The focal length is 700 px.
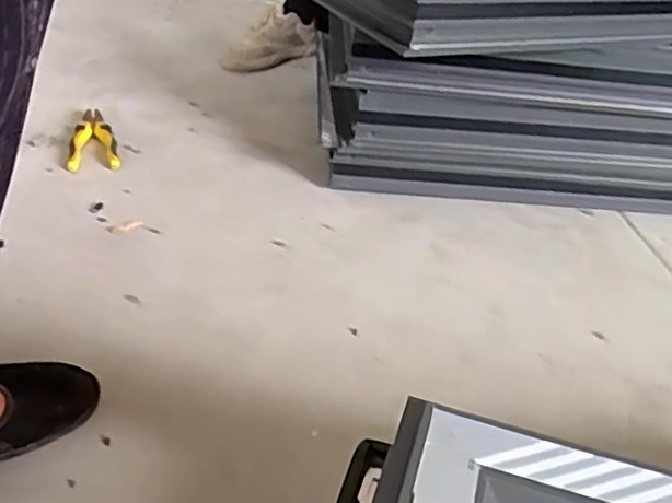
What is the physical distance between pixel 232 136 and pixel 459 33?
449 millimetres

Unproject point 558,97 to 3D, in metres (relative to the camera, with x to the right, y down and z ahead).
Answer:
(0.293, -0.202, 0.915)

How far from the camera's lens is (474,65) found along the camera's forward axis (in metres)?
0.88

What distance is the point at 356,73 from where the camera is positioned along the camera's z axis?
91.7cm

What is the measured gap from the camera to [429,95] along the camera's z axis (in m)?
0.91

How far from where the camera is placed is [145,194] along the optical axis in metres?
0.94

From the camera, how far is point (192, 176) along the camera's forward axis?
3.274 feet

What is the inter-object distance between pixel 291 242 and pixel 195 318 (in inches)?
7.37

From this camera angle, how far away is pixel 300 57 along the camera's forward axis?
4.663 feet

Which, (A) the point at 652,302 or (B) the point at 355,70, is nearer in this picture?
(A) the point at 652,302

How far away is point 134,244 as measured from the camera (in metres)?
0.85

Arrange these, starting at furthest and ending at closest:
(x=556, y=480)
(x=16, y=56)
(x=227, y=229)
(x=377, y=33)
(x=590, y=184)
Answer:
1. (x=590, y=184)
2. (x=227, y=229)
3. (x=377, y=33)
4. (x=16, y=56)
5. (x=556, y=480)

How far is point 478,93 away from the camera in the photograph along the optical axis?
35.66 inches

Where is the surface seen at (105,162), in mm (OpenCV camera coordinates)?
(-330, -128, 999)

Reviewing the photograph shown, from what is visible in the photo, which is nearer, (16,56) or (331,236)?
(16,56)

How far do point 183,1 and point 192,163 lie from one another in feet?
3.01

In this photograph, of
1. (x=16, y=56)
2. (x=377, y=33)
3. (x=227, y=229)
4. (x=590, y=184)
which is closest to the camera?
(x=16, y=56)

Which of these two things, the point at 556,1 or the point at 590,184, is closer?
the point at 556,1

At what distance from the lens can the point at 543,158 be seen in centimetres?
95.0

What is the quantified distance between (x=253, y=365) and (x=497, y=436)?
422 mm

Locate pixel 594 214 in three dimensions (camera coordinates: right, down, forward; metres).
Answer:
(0.373, -0.053, 1.004)

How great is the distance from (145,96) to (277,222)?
0.48 metres

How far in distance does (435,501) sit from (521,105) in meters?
0.74
